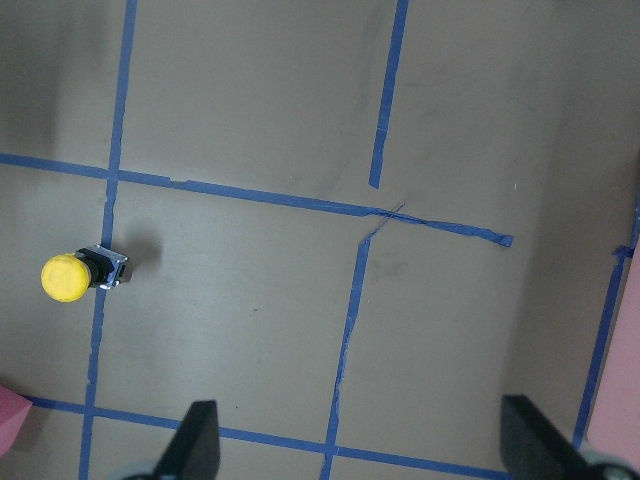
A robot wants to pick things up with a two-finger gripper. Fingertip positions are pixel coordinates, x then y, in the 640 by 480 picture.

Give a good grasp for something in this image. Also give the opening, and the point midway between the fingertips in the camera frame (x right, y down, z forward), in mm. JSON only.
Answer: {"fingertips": [[70, 241], [93, 306]], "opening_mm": 59, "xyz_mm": [-204, 27, 394]}

